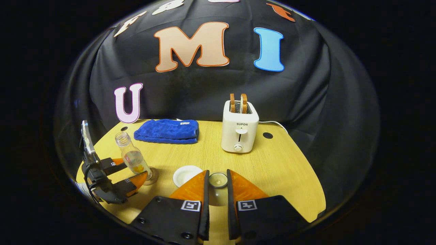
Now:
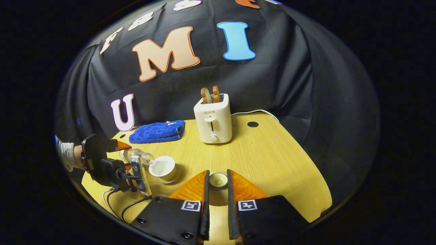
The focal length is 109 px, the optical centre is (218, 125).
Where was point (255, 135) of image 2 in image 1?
[271, 147]
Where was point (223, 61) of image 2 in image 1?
[252, 67]
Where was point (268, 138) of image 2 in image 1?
[282, 151]
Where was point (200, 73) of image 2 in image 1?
[225, 75]
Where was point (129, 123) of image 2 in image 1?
[133, 115]
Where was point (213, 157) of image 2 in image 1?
[235, 167]
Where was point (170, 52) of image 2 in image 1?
[199, 46]
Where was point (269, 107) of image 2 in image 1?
[283, 120]
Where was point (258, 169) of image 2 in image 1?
[276, 180]
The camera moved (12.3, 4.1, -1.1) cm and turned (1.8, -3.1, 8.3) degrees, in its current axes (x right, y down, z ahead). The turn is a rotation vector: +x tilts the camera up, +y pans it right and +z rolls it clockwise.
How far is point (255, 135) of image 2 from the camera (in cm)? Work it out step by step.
Same point in image 1: (271, 147)
Lens distortion: too large to triangulate
Estimated depth ~ 43.8 cm
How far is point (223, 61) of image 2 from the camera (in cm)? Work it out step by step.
Same point in image 1: (252, 67)
Lens distortion: too large to triangulate
Estimated depth ~ 47.7 cm
